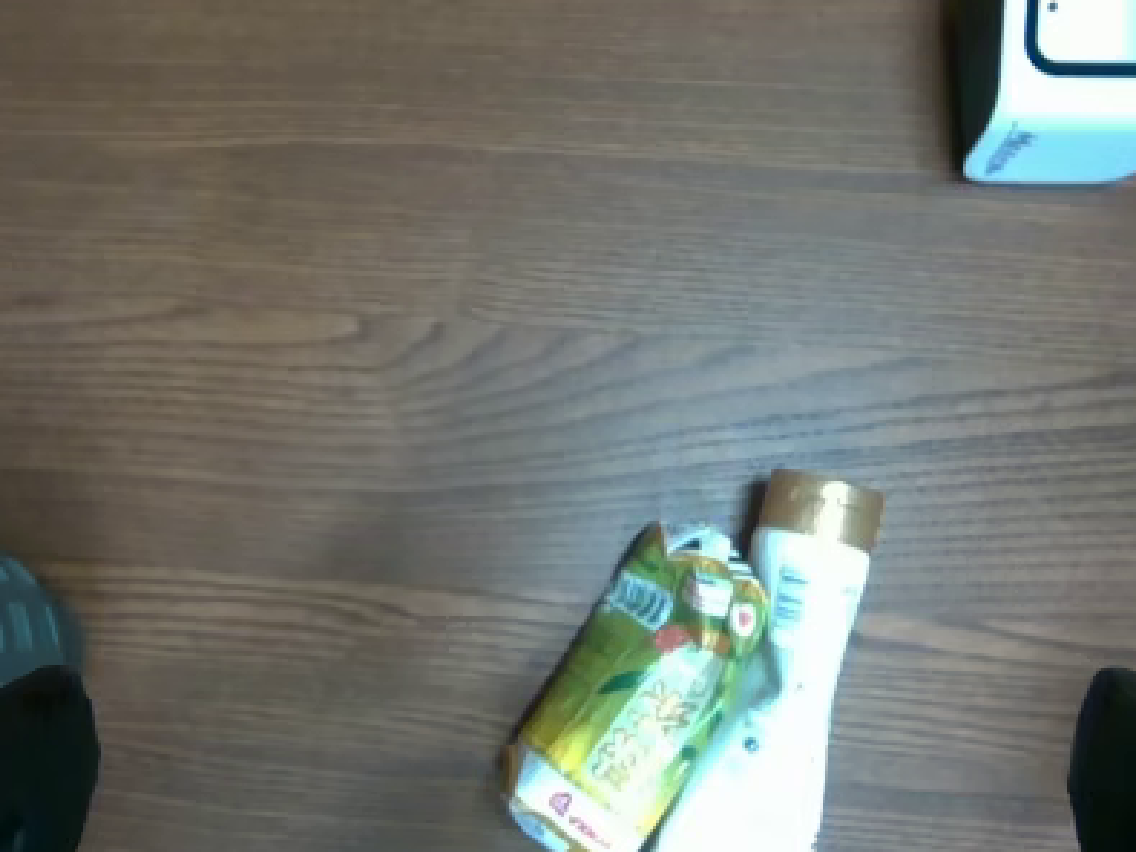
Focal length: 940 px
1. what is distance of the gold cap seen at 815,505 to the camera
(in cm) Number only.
37.7
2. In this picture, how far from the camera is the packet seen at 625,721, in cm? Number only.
36.2
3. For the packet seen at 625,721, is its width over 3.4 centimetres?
Yes
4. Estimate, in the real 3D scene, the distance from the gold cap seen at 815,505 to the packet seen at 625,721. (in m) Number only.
0.114
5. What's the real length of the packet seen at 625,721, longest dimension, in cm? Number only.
13.6
